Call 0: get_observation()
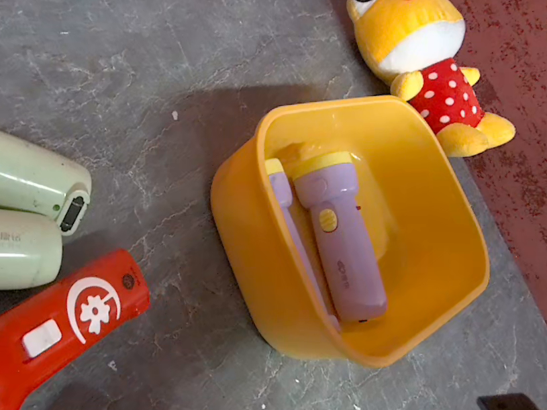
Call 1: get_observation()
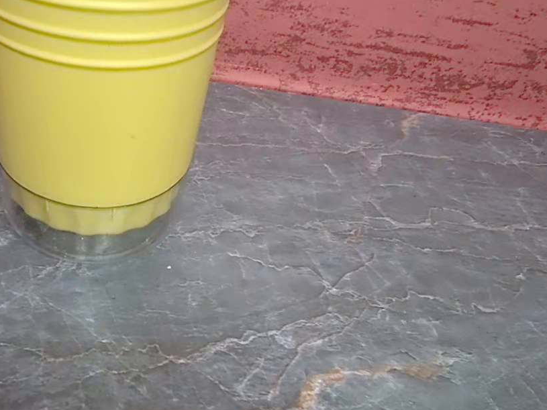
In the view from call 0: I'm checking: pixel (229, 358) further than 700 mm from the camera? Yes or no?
no
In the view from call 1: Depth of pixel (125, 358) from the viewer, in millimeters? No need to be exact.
202
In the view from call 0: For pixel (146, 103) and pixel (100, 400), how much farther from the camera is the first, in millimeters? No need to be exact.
98
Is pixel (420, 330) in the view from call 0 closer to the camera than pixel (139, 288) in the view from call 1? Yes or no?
no
